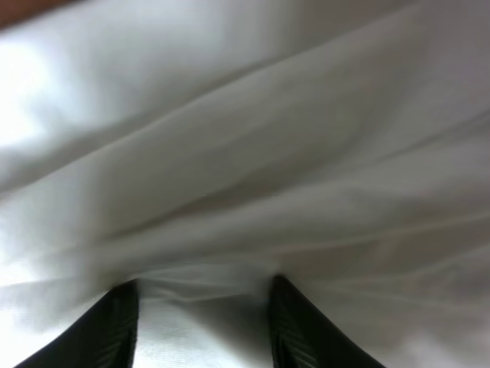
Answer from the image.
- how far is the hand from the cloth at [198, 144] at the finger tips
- 4.6 centimeters
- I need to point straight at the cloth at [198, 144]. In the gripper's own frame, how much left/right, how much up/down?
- 0.1 centimeters left, 4.2 centimeters up
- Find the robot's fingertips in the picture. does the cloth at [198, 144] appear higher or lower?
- higher
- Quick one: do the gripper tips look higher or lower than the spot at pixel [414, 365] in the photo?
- higher
